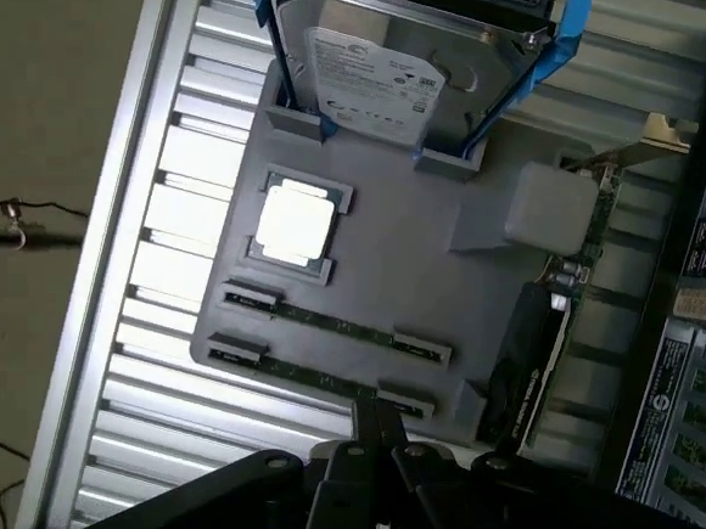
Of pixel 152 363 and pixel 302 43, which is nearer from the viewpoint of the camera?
pixel 302 43

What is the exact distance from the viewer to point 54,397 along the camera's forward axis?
1.031ft

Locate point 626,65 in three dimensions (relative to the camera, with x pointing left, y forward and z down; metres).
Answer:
(-0.178, 0.319, -0.130)

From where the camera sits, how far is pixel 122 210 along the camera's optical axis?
0.32 metres

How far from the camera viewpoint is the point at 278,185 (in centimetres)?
30.0

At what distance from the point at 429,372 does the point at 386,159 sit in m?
0.14

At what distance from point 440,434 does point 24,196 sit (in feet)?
4.21

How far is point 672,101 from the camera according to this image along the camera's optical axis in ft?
1.05

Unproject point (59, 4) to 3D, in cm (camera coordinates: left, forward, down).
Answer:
(73.7, 118.5, -65.3)

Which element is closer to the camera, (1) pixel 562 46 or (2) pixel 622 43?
(1) pixel 562 46

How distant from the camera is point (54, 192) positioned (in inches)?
46.53

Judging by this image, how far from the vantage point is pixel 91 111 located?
3.862ft

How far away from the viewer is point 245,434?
318 mm

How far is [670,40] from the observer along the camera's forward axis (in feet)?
1.04

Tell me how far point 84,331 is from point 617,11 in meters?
0.41

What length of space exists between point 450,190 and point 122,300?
0.23 meters

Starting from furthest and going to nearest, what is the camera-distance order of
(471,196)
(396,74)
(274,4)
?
1. (471,196)
2. (396,74)
3. (274,4)

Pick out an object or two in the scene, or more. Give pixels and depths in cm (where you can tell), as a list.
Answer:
- ram (302, 372): 30.5 cm
- grey tray (435, 287): 31.1 cm
- square chip (295, 220): 29.6 cm
- drive (376, 73): 21.4 cm
- tall green card (594, 225)
